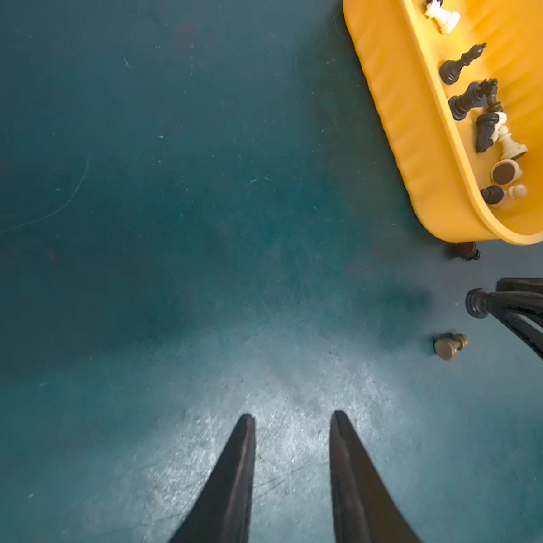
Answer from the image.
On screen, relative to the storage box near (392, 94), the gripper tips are lower.
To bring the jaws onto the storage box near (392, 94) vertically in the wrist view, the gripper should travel 9.2 centimeters up.
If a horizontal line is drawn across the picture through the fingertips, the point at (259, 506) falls below it.
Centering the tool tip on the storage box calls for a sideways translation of 7.3 centimeters right.
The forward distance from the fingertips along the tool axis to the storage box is 18.7 centimeters.
